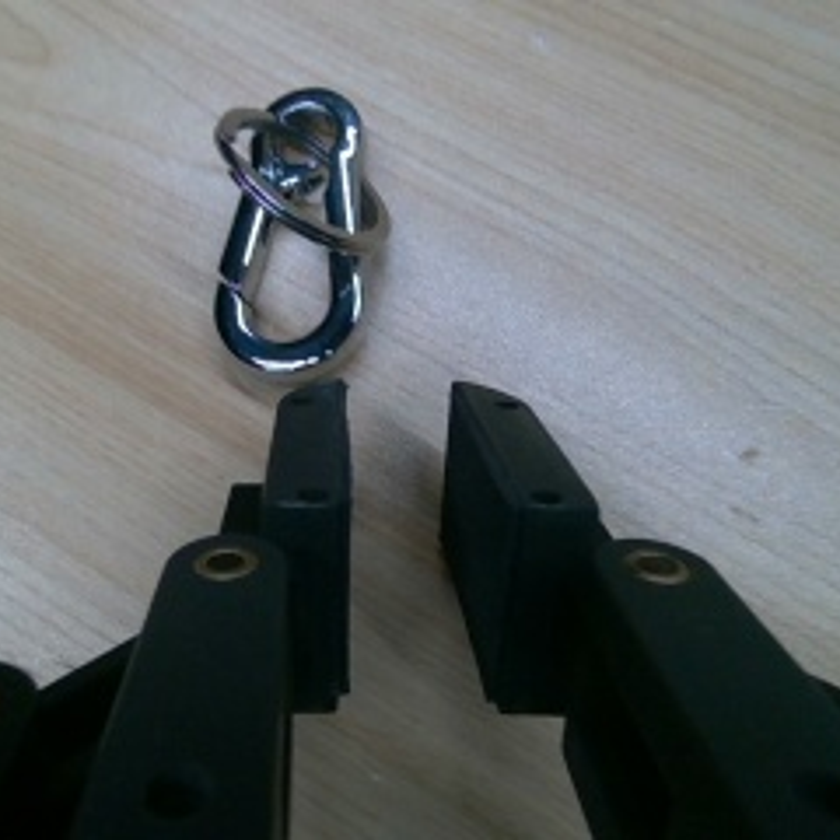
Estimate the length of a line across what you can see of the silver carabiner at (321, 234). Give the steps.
Actual size: about 2.4 cm
Edge pixels: (232, 234), (386, 234)
Size in the image = 386 - 232 = 154 px
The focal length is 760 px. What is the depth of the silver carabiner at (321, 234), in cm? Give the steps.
Depth = focal length * actual size / size in the image = 760 * 2.4 / 154 = 11.8 cm
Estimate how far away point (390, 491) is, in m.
0.112
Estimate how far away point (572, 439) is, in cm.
11.3
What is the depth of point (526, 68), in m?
0.131
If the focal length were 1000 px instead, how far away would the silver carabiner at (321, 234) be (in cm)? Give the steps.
Depth = focal length * actual size / size in the image = 1000 * 2.4 / 154 = 15.6 cm
